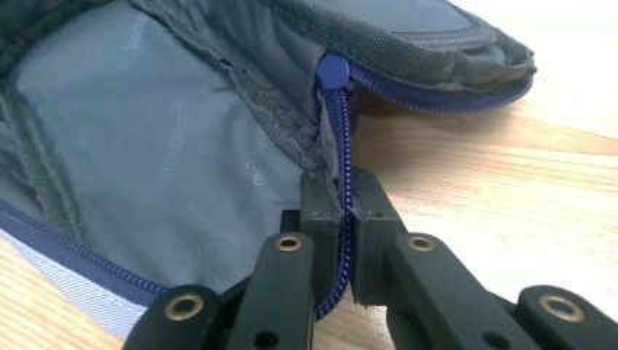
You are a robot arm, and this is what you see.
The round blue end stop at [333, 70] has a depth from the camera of 0.090 m.
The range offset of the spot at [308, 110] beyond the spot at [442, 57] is 0.027 m.
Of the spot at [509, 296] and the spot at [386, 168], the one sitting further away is the spot at [386, 168].
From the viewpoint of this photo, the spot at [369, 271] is 0.077 m away.
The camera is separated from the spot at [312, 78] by 0.098 m.
